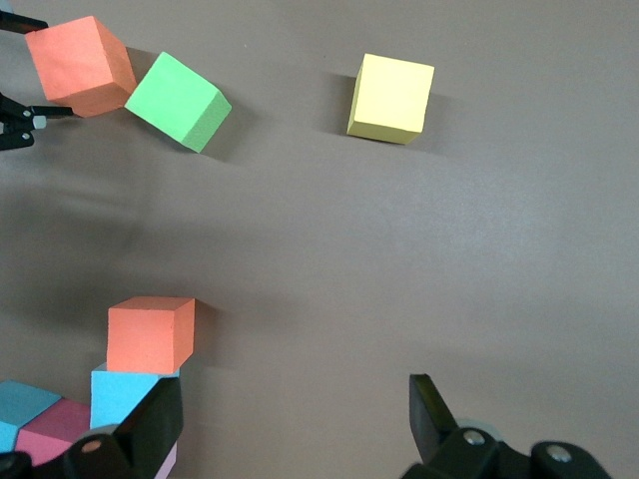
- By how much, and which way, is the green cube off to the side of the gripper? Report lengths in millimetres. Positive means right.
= -114
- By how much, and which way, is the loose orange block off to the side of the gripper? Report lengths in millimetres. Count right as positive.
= -198
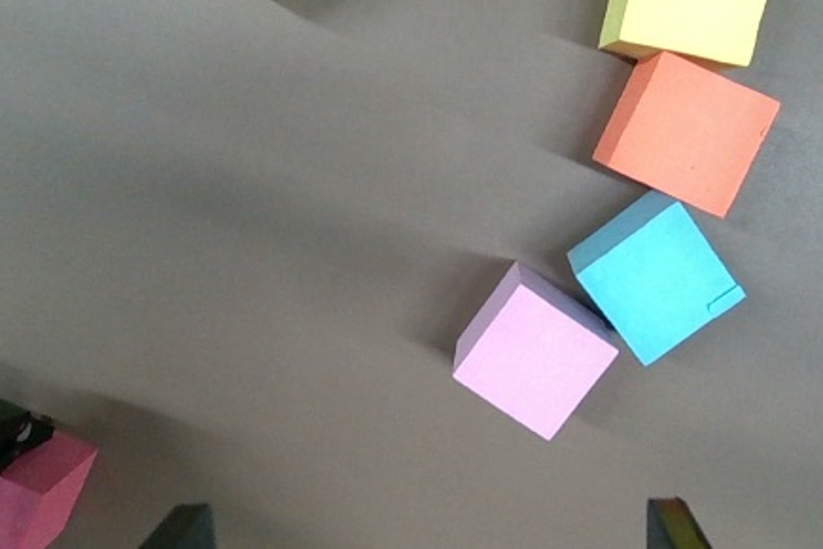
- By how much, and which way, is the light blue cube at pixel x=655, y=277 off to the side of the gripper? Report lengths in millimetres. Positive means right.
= 98
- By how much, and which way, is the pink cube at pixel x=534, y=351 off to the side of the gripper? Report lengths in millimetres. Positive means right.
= 39
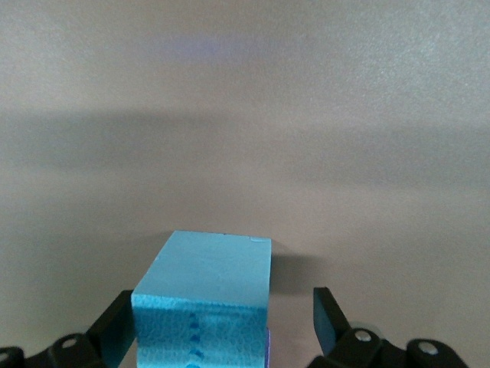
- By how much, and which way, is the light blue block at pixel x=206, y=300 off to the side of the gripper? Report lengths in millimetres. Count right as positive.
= -6
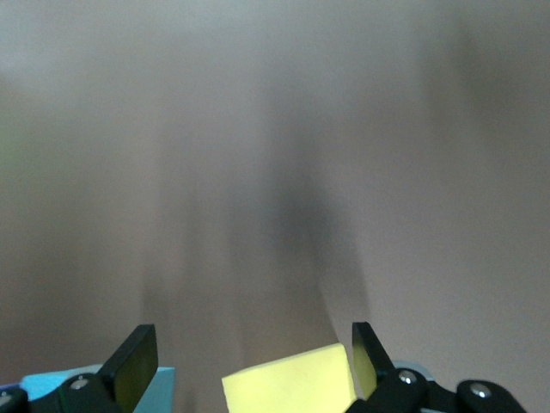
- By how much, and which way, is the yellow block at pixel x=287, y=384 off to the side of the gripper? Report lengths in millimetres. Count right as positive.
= 16
